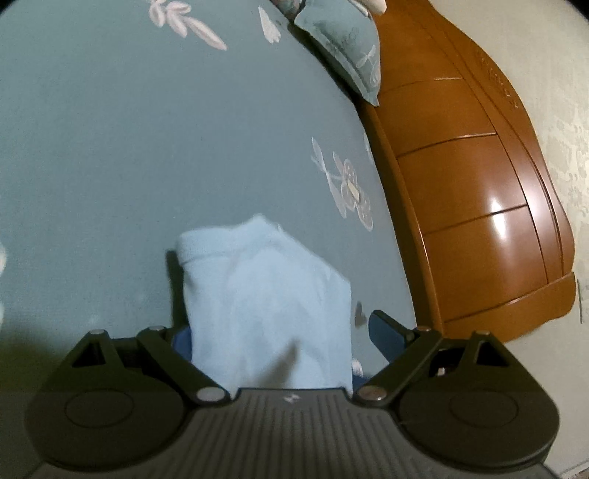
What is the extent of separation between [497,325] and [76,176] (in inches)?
34.80

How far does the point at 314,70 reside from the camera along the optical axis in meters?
0.545

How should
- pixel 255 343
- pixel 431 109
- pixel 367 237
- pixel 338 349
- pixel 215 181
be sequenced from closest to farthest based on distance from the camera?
pixel 255 343
pixel 215 181
pixel 338 349
pixel 367 237
pixel 431 109

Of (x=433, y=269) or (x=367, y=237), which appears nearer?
(x=367, y=237)

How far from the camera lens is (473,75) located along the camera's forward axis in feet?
2.321

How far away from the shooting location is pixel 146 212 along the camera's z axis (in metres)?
0.130

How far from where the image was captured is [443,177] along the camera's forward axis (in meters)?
0.710

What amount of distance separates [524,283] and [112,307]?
904 millimetres

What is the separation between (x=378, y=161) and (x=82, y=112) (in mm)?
820

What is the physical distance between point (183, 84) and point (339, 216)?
27.0 cm

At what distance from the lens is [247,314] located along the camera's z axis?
14.9cm

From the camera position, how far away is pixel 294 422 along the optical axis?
52 mm

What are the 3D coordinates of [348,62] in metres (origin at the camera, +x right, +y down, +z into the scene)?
(0.160, -0.534, 0.643)

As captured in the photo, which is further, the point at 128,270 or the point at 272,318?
the point at 272,318

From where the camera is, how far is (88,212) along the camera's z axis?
100 millimetres

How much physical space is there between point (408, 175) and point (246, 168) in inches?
26.75

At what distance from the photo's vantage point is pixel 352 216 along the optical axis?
17.13 inches

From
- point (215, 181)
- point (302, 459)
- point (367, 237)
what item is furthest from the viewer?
point (367, 237)

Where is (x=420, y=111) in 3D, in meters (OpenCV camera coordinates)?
(0.423, -0.455, 0.756)

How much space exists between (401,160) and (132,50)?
79.5cm

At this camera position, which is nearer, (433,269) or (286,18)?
(286,18)

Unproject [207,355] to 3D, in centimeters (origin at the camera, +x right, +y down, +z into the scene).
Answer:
(-4.0, 5.0, 11.8)

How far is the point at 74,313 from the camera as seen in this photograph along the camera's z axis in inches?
3.26
